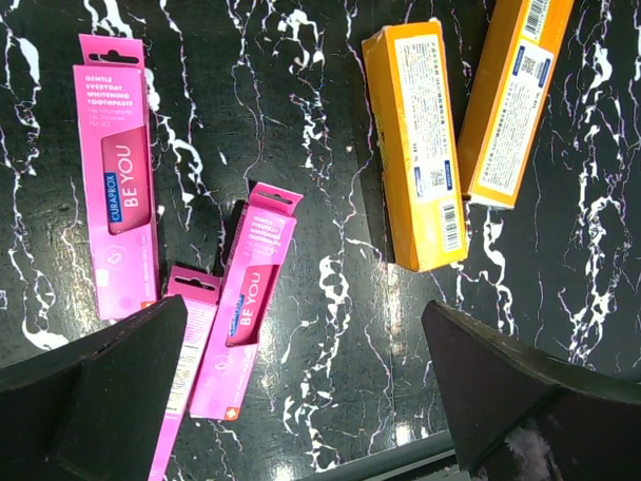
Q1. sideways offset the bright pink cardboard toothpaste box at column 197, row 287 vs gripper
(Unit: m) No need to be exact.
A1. My estimate is 0.08m left.

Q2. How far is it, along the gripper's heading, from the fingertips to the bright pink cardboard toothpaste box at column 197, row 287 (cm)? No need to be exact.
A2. That'd be 10cm.

